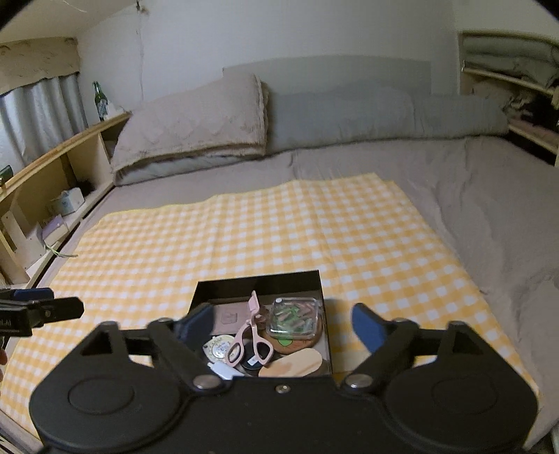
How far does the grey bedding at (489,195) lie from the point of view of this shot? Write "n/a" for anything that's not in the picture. 592 mm
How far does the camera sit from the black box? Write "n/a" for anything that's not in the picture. 412 mm
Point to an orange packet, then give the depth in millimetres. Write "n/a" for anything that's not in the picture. n/a
